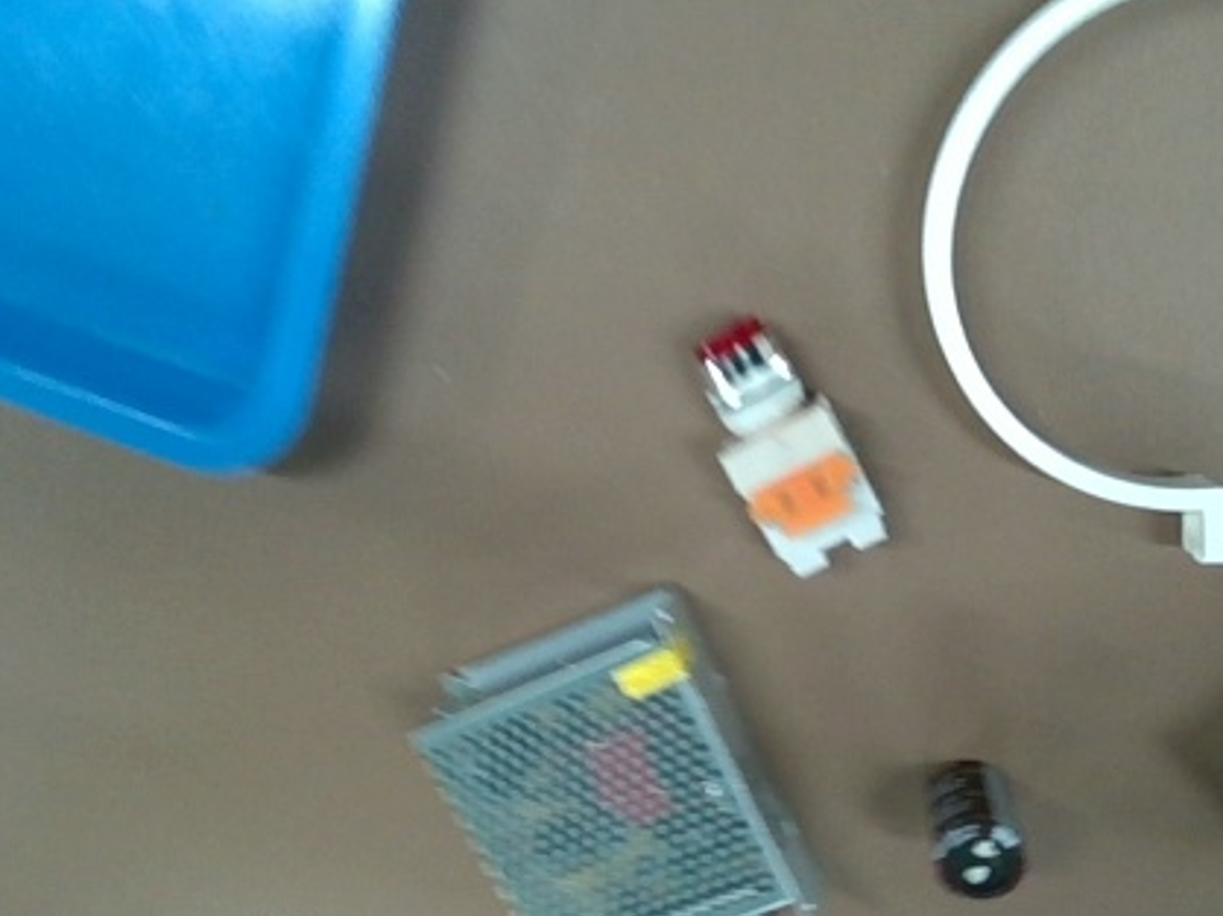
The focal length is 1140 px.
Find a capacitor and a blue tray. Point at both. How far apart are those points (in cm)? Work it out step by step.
Capacitor: at (966, 791), depth ~ 39.2 cm
Blue tray: at (77, 83), depth ~ 36.9 cm
Gap in the image plane ~ 37.9 cm
Depth gap = 39.2 - 36.9 = 2.3 cm
Straight-line distance = sqrt(gap in the image plane**2 + depth gap**2) = sqrt(37.9**2 + 2.3**2) = 38.0 cm
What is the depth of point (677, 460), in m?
0.390
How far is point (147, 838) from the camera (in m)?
0.462
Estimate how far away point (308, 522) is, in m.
0.411
